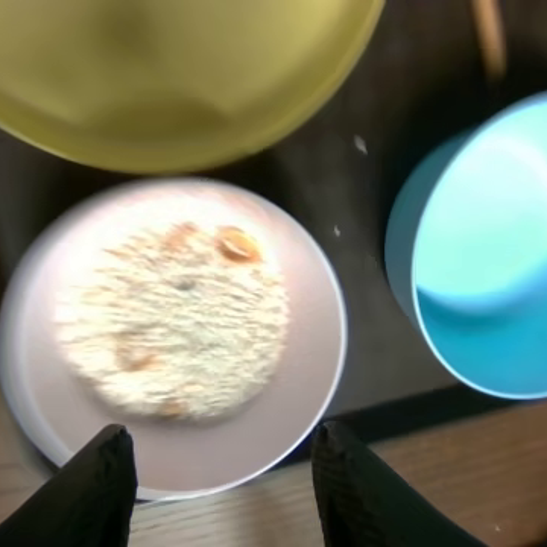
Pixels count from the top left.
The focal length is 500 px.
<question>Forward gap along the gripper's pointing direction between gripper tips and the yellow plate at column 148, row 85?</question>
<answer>Approx. 0.137 m</answer>
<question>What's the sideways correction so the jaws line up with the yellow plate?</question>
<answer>0.027 m left</answer>
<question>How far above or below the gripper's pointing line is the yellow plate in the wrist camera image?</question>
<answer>0.053 m up</answer>
